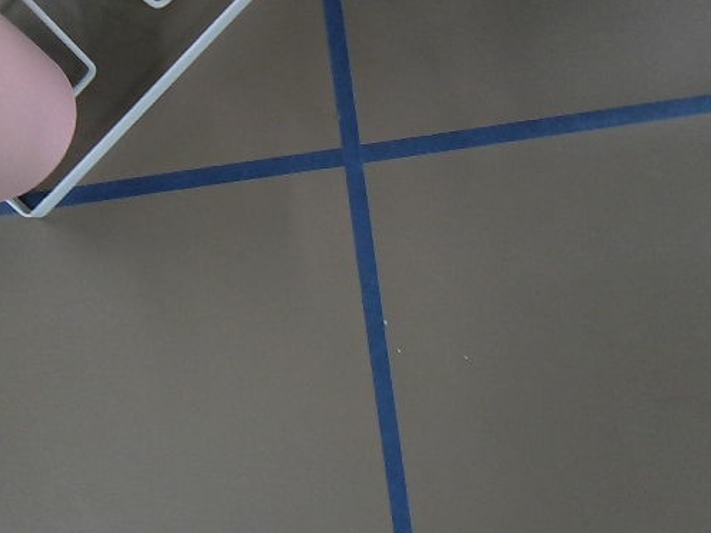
Operator: Calculate the distance from the spot at pixel (x=189, y=163) to the spot at pixel (x=391, y=25). (Unit: mm) Format: JSON
Robot: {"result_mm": 128}
Operator: Depth reading at the spot at pixel (x=458, y=383)? (Unit: mm) Format: JSON
Robot: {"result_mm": 354}
Operator: Find the depth of the spot at pixel (x=55, y=45). (Unit: mm) Format: JSON
Robot: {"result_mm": 339}
Operator: Find the depth of the spot at pixel (x=625, y=336). (Unit: mm) Format: JSON
Robot: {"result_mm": 355}
Operator: How far back from the lens is the spot at pixel (x=607, y=495)? (Unit: mm) Format: JSON
Robot: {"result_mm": 359}
Operator: From where this photo was taken, how far away is the spot at pixel (x=391, y=25)? (Unit: mm) Format: JSON
Robot: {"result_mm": 345}
